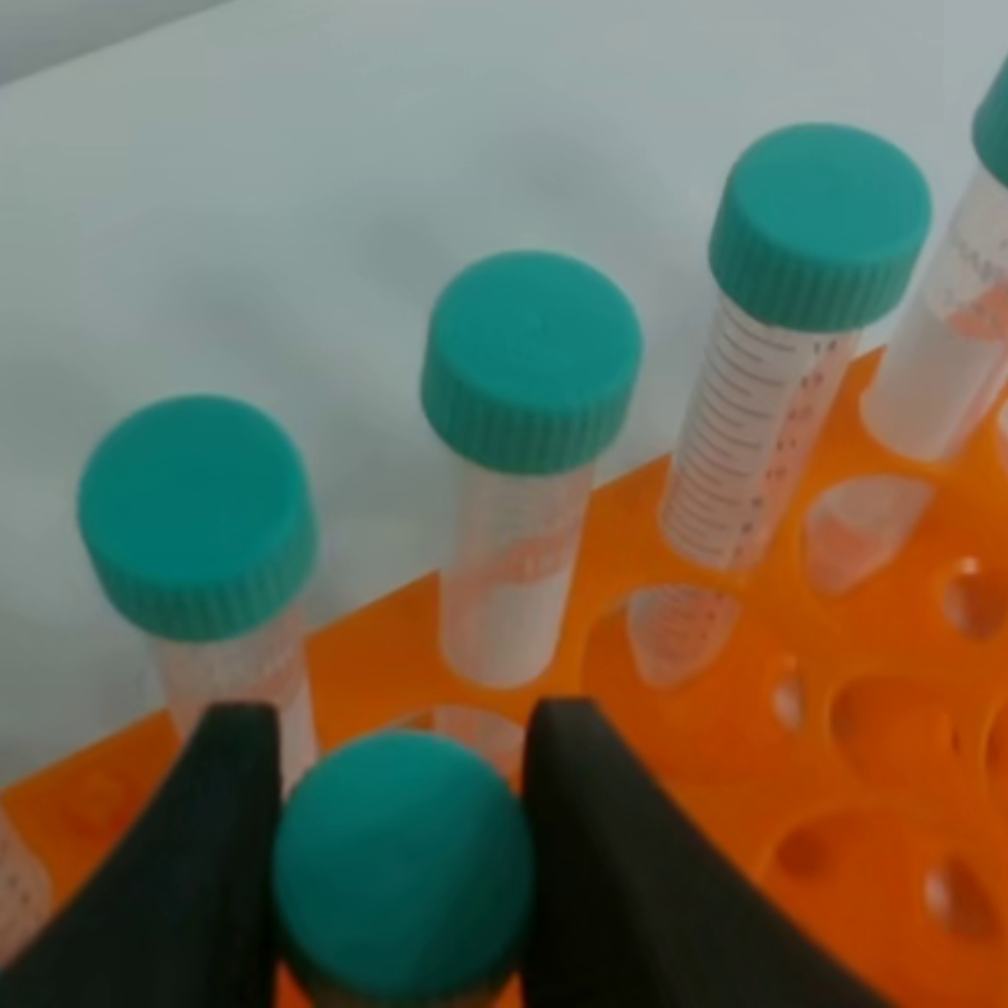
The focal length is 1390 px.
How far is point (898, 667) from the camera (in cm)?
18.6
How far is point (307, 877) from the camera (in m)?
0.102
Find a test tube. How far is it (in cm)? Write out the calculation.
Pixel: (402, 870)
Edges: (273, 867), (531, 867)
Apparent span = 531 - 273 = 258 px
Real span ~ 1.9 cm
Depth = focal length * real span / apparent span = 1390 * 1.9 / 258 = 10.2 cm
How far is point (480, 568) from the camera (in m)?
0.157
